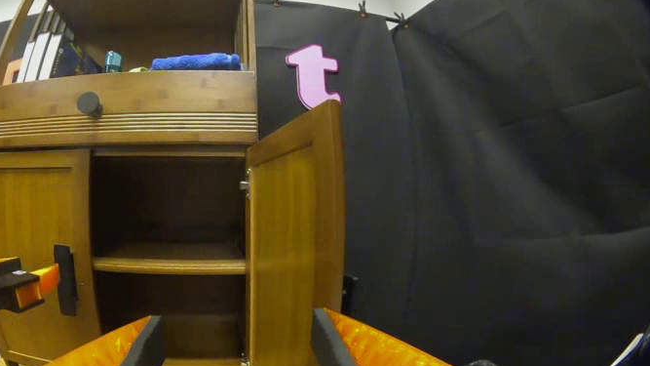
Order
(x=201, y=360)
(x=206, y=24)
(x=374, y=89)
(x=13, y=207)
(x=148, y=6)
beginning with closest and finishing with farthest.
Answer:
(x=13, y=207) < (x=201, y=360) < (x=148, y=6) < (x=206, y=24) < (x=374, y=89)

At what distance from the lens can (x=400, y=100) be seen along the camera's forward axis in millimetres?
1089

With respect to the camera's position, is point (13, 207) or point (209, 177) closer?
point (13, 207)

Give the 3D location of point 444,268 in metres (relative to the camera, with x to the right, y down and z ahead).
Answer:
(0.400, 0.297, 0.920)

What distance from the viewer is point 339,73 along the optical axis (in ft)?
3.363

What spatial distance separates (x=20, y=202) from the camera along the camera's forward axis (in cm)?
32.9

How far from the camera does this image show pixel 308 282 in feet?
0.921

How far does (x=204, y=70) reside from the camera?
0.473 m

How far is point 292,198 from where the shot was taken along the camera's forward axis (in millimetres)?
325

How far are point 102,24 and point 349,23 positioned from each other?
90.1 cm

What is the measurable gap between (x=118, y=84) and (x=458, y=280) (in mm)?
1037

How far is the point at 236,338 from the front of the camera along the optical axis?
25.82 inches

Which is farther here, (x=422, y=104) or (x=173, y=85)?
(x=422, y=104)

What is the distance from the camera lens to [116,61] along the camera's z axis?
612mm

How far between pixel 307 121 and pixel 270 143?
11.3cm

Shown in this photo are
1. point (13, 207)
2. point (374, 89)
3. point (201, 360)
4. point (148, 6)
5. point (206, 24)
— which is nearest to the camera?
point (13, 207)

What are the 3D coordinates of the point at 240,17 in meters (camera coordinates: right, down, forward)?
(-0.180, -0.472, 0.660)

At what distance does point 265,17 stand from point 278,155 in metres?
0.893

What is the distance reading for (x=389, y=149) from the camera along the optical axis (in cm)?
103.9

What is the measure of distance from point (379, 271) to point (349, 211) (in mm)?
249

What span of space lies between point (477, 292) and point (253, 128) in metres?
0.820

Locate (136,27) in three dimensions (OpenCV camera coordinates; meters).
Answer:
(-0.532, -0.555, 0.718)
